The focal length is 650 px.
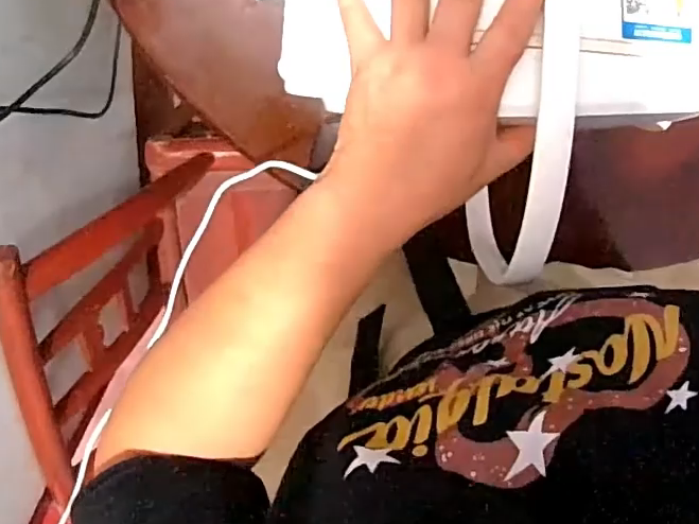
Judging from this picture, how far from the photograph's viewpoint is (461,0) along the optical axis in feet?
0.962

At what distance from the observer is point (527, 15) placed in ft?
0.969

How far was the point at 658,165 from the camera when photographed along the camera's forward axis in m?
0.642

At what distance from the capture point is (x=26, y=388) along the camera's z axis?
637mm

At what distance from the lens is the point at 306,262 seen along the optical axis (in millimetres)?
322

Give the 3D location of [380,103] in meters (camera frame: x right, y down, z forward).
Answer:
(0.015, -0.076, 0.309)

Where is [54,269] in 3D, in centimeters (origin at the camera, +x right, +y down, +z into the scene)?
(-35.3, 1.6, 72.6)

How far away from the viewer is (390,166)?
308 mm

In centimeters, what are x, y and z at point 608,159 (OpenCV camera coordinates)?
(28.3, -10.9, 66.8)

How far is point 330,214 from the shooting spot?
1.039 feet

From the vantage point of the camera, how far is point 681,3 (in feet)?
0.998

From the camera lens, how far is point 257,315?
329 mm
